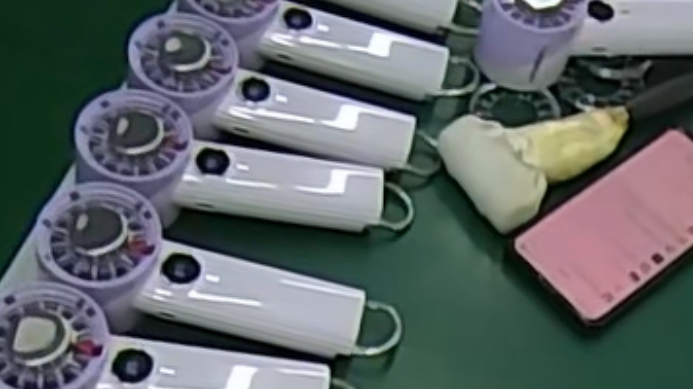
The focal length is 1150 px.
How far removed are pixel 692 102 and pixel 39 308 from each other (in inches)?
17.10

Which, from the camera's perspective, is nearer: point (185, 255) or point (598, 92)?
point (185, 255)

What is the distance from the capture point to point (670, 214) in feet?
2.261

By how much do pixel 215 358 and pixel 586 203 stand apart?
0.776 feet

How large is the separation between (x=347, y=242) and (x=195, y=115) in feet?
0.375

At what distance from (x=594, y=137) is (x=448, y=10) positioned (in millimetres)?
140

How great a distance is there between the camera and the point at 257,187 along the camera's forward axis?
0.655 meters

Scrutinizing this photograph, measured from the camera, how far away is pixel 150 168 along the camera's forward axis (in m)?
0.631

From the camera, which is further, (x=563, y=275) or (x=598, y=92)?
(x=598, y=92)

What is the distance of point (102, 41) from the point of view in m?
1.475

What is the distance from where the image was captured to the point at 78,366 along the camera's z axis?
56.5 cm

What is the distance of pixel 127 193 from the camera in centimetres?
61.7

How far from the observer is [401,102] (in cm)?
72.9

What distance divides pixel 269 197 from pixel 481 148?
12.9 centimetres

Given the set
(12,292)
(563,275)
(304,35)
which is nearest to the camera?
(12,292)

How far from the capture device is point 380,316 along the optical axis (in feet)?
2.073

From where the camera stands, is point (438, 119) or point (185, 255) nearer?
point (185, 255)

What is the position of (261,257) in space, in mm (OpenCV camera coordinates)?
(-46, 35, 636)

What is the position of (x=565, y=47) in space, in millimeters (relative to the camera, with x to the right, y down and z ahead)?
(138, -93, 717)

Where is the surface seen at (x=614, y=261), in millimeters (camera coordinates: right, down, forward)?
(156, 39, 662)

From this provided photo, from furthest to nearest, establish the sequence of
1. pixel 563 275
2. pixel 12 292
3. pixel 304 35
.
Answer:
pixel 304 35 → pixel 563 275 → pixel 12 292

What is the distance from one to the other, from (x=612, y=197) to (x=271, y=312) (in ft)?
0.719

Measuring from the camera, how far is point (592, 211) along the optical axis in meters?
0.670
